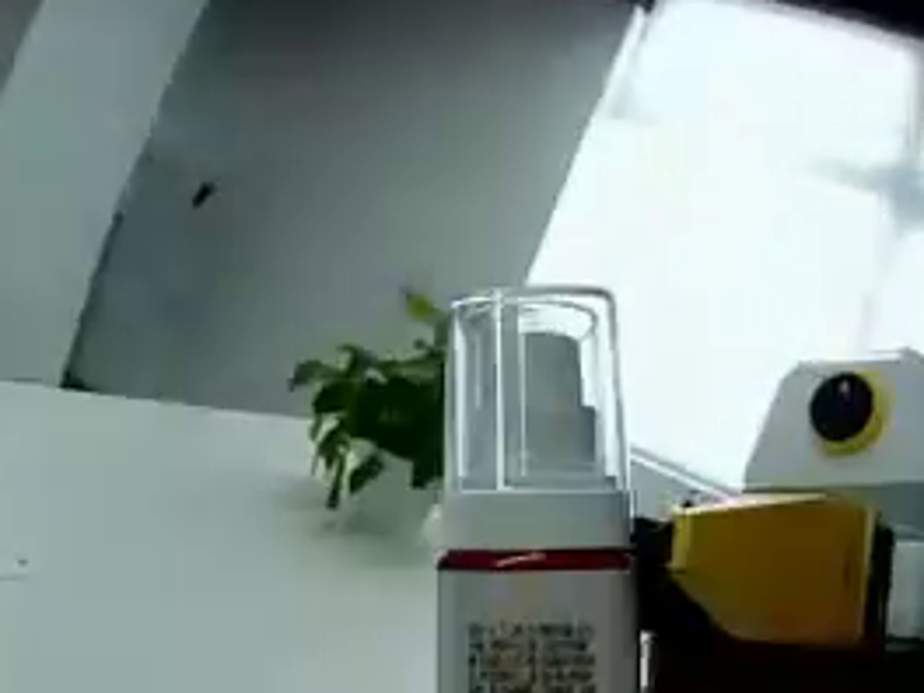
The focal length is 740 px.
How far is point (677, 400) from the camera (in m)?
2.49
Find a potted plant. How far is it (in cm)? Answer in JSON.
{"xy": [376, 400], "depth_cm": 106.7}
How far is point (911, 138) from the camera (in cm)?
216.6
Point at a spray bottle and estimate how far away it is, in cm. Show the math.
Location: (533, 575)
Edge pixels: (439, 677), (638, 677)
Span in the image = 638 - 439 = 199 px
Actual span: about 2.9 cm
Depth = focal length * actual span / span in the image = 740 * 2.9 / 199 = 10.8 cm
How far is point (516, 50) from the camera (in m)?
2.77
